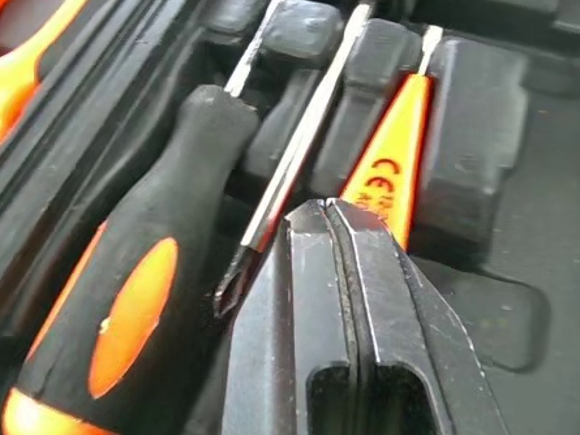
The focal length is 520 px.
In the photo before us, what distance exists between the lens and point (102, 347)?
0.303ft

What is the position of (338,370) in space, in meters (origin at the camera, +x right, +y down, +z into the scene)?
(0.006, 0.019, 0.065)

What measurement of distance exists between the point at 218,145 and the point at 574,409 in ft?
0.300

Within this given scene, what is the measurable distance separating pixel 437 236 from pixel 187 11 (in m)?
0.082

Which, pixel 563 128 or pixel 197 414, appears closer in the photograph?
pixel 197 414

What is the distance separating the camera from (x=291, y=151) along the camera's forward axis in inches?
4.51

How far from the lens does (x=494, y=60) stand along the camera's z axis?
119mm

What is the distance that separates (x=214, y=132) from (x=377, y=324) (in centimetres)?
6.0

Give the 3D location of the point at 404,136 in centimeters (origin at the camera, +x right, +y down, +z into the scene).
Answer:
(2.5, -1.8, 11.2)

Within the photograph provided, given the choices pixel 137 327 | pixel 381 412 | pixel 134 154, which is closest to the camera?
pixel 381 412

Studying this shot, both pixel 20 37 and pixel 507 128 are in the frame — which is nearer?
pixel 507 128

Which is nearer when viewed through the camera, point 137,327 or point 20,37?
point 137,327

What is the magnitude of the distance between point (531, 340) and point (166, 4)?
0.116m

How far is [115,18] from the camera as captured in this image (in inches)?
4.91

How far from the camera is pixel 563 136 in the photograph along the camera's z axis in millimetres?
130

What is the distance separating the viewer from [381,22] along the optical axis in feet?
0.409

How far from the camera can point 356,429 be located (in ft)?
0.227

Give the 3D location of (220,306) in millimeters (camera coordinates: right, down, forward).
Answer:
(-13, 17, 99)

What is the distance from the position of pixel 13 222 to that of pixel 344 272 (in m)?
0.067

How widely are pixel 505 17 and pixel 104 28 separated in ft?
0.349

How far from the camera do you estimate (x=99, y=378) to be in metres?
0.091

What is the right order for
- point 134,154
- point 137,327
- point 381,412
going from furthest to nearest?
point 134,154, point 137,327, point 381,412

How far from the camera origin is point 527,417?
0.338 feet
